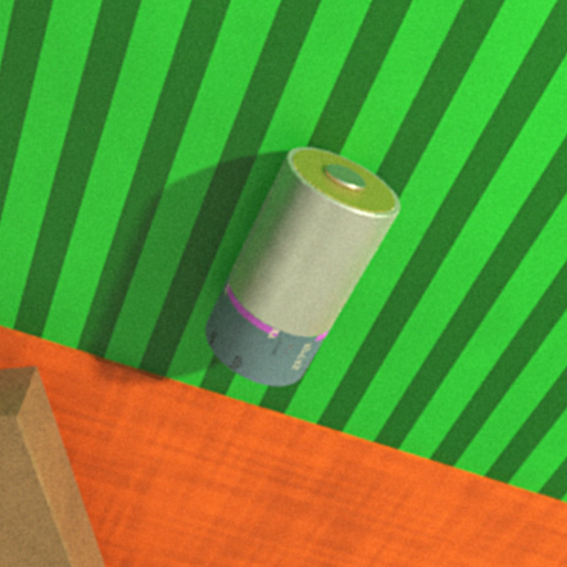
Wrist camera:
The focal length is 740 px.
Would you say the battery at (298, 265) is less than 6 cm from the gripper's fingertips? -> no
